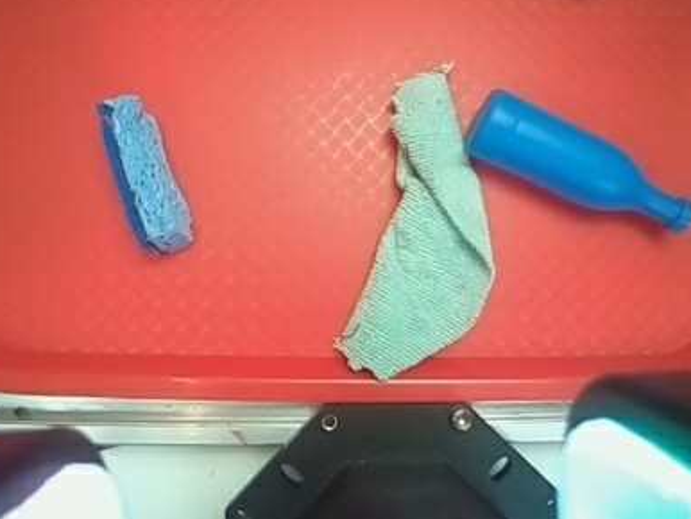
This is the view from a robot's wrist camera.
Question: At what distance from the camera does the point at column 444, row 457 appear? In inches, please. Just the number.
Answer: 10.1

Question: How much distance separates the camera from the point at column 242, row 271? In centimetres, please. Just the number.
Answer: 28.2

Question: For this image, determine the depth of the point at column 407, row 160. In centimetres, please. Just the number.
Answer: 27.7

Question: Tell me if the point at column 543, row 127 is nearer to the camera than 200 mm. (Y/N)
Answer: N.

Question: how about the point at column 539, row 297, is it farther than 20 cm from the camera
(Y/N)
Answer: Y.

